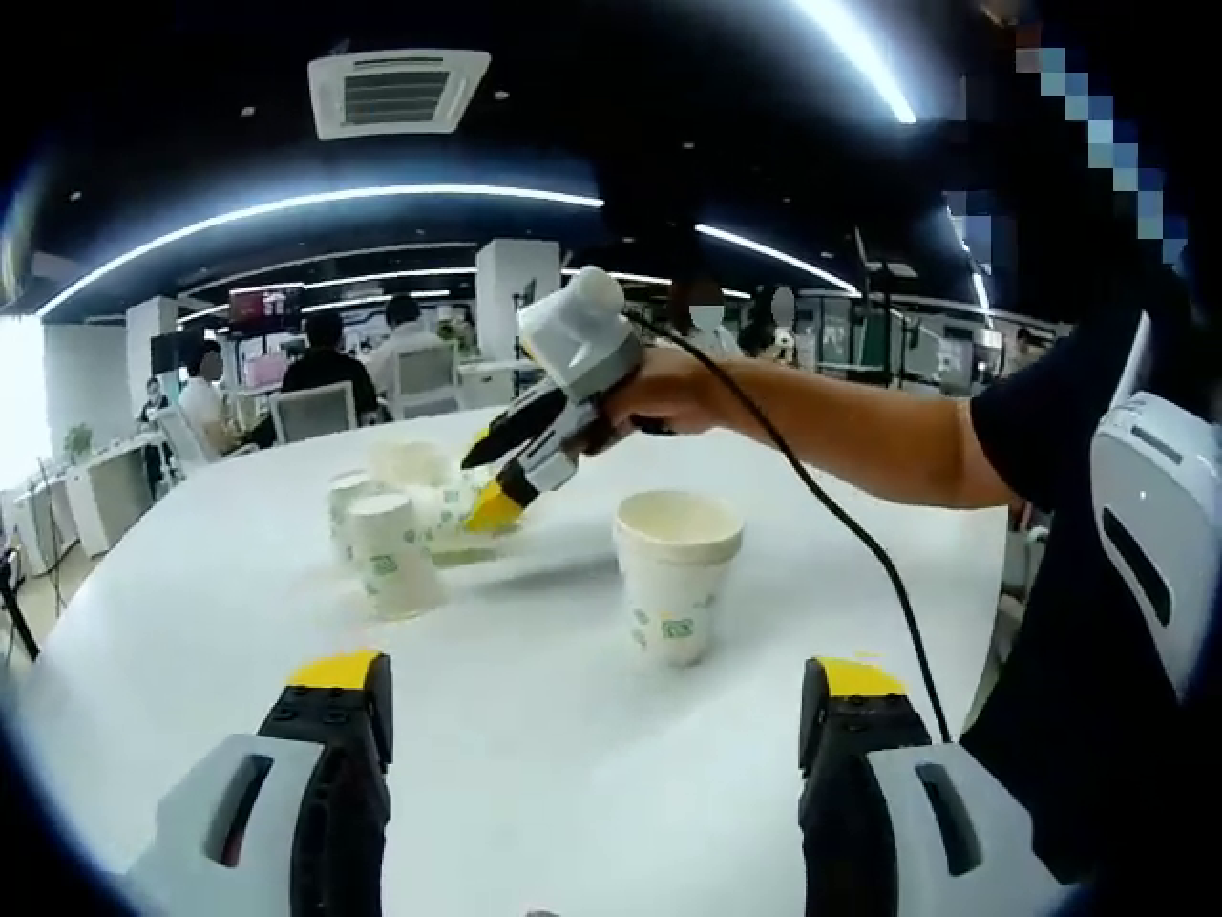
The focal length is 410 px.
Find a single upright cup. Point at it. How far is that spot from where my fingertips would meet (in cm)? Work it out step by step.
Where the fingertips would meet: at (597, 635), depth ≈ 12.4 cm
Single upright cup: at (676, 570), depth ≈ 19.3 cm
Forward = object depth - fingertip depth = 19.3 - 12.4 = 6.9 cm
Right of the fingertips ≈ 3.8 cm
Down from the fingertips ≈ -0.6 cm
Distance = sqrt(forward^2 + right^2 + down^2) = sqrt(6.9^2 + 3.8^2 + (-0.6)^2) = 7.9 cm
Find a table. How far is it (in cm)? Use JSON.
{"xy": [573, 765], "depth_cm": 16.0}
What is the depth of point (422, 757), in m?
0.155
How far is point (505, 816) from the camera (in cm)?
12.9
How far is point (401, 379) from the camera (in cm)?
214.9
